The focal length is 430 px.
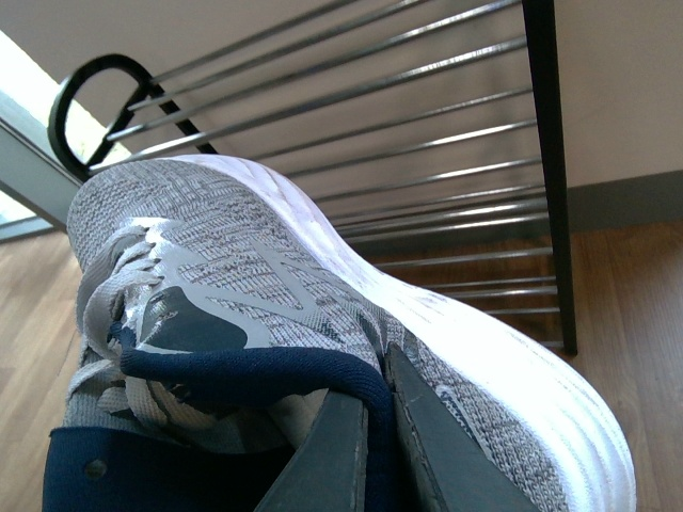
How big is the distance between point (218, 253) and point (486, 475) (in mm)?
103

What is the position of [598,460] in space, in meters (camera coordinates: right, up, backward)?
(0.067, -0.052, -0.110)

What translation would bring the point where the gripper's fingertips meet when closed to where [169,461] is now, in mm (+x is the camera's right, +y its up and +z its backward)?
(-58, -36, -23)

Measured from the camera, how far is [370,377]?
78 mm

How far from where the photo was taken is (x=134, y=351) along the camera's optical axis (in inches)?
3.78

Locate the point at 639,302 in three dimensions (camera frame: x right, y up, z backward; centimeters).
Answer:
(42.4, -5.9, -59.9)

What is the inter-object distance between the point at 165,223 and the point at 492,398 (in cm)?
12.4

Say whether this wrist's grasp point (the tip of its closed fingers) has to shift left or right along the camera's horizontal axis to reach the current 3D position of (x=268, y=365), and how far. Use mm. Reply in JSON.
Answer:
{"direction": "left", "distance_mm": 22}

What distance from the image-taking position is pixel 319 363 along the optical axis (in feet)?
0.260

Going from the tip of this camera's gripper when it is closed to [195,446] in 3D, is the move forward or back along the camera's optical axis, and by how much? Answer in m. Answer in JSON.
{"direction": "forward", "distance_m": 0.023}

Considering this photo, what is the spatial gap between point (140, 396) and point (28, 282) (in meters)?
1.693

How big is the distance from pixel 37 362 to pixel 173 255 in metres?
1.291

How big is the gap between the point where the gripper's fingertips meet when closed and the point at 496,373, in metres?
0.038

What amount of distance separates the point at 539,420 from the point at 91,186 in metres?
0.202

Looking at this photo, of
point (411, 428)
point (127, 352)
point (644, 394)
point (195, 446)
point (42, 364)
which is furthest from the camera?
point (42, 364)

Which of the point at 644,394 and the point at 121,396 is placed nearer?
the point at 121,396

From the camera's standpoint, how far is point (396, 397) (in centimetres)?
8.1

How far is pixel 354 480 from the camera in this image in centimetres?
6.1

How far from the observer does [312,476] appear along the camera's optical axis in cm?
6.0

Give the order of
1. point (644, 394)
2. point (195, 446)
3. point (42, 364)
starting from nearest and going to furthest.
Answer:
point (195, 446) → point (644, 394) → point (42, 364)

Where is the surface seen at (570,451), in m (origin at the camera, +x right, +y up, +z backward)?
(0.056, -0.047, -0.103)

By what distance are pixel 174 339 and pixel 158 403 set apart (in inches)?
0.96

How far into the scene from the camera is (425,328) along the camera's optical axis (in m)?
0.127

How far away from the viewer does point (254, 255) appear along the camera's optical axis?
5.40 inches

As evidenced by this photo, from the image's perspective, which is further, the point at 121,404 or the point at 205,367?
the point at 121,404

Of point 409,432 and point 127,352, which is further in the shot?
point 127,352

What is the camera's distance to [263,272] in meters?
0.126
